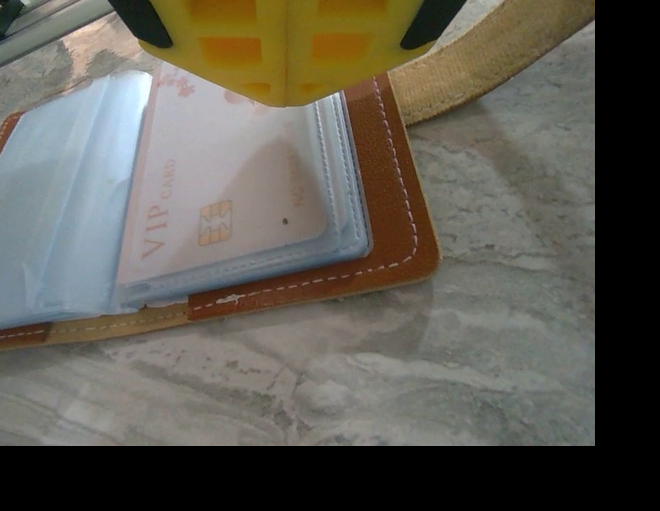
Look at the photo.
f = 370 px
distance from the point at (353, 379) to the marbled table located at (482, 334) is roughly 25 mm
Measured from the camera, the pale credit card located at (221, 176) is 95 mm away.
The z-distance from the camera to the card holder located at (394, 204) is 79 mm.
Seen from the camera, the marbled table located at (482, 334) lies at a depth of 65 mm.
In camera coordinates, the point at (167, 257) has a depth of 89 mm.
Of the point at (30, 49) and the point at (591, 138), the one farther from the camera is the point at (30, 49).
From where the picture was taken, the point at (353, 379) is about 70 mm away.
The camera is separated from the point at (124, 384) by 88 mm.
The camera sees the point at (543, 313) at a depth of 64 mm.
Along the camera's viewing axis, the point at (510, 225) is 73 mm out.
